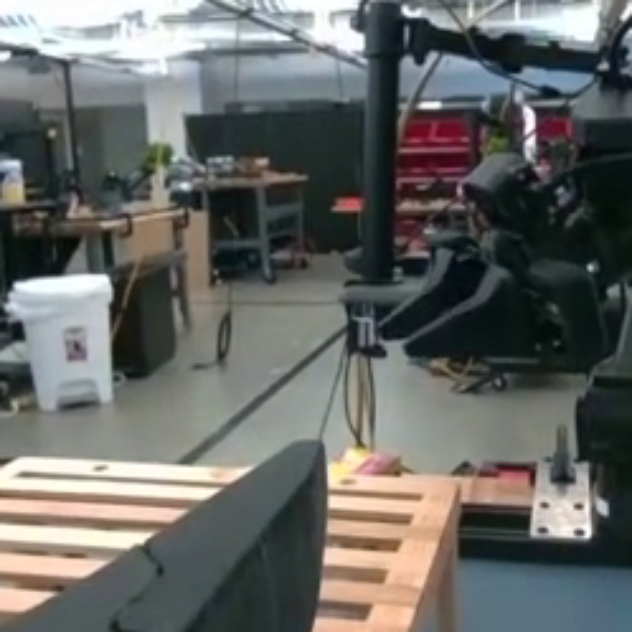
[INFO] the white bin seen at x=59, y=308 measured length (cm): 59.6
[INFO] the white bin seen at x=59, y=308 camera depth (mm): 3687
